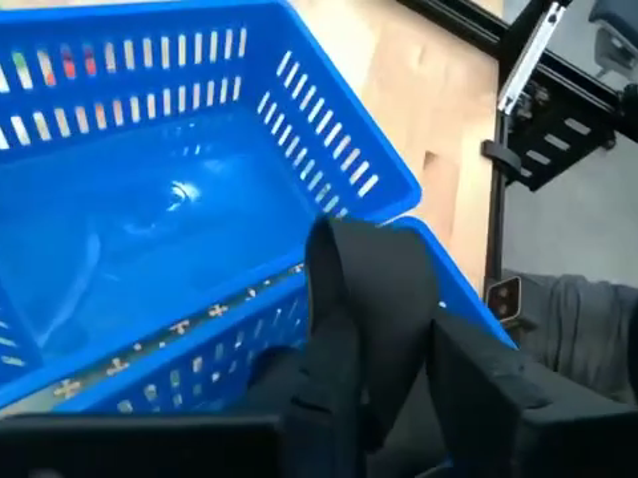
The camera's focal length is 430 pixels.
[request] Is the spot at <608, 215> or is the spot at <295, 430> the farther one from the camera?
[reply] The spot at <608, 215>
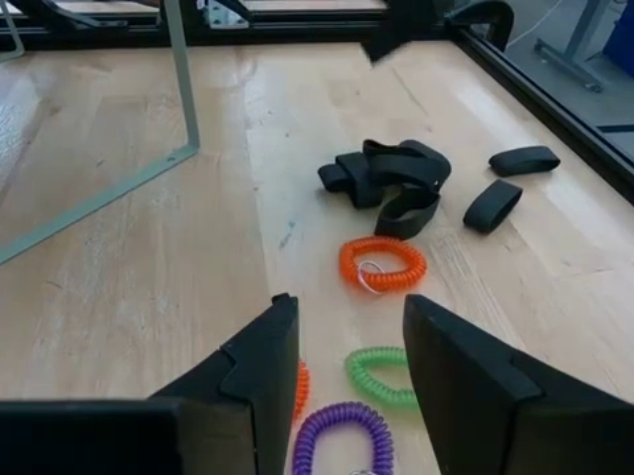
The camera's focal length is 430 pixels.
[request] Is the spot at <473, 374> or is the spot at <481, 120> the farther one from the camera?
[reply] The spot at <481, 120>
